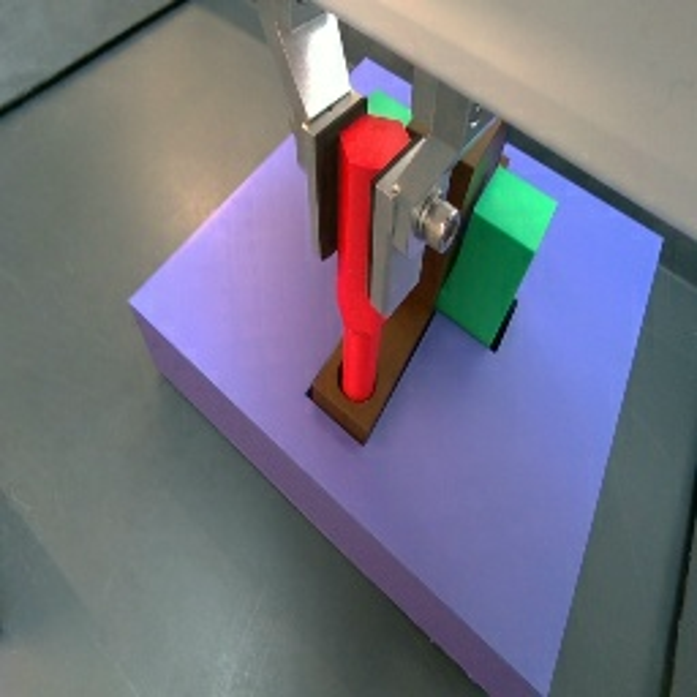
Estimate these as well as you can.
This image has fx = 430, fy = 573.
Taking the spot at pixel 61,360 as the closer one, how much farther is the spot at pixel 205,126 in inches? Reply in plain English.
Roughly 4.0 inches farther from the camera.
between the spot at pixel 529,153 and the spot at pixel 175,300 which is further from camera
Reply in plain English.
The spot at pixel 529,153 lies farther out.
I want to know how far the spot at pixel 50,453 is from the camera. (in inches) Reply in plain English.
It's about 9.3 inches away.
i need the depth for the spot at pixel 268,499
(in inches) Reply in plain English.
About 9.3 inches.
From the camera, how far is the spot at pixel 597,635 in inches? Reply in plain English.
8.6 inches from the camera.
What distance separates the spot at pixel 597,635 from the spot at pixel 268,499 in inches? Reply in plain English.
Approximately 7.2 inches.
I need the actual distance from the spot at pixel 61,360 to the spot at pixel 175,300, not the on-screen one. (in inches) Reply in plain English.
approx 3.9 inches
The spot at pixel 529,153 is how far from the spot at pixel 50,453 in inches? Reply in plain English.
Close to 15.2 inches.
